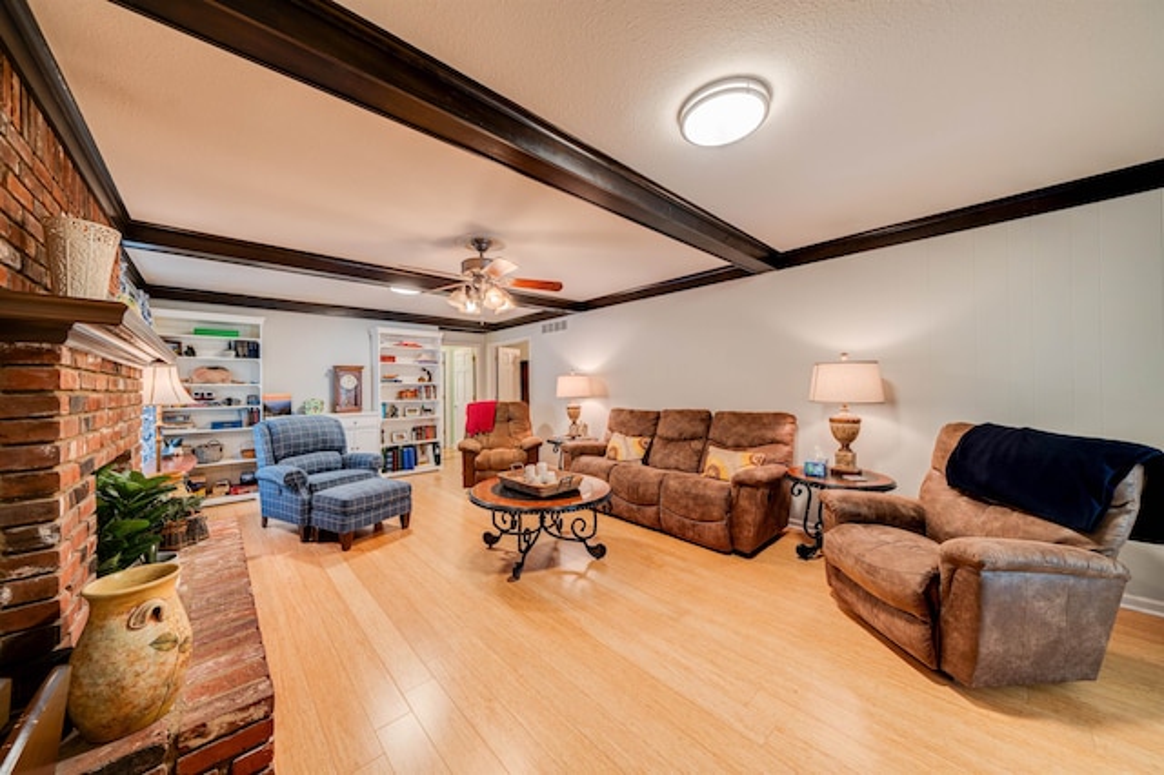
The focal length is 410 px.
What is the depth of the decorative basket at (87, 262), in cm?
118.7
